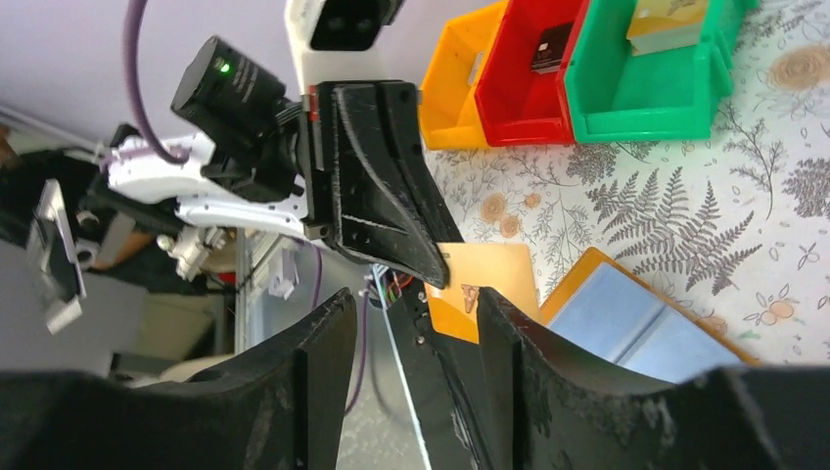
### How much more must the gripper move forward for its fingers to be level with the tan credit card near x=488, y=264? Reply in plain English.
Along the tool axis, the tan credit card near x=488, y=264 sits beyond the tool tip by 0.038 m.

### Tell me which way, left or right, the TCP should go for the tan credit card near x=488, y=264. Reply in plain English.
Horizontally, the tan credit card near x=488, y=264 is offset from the gripper to the right.

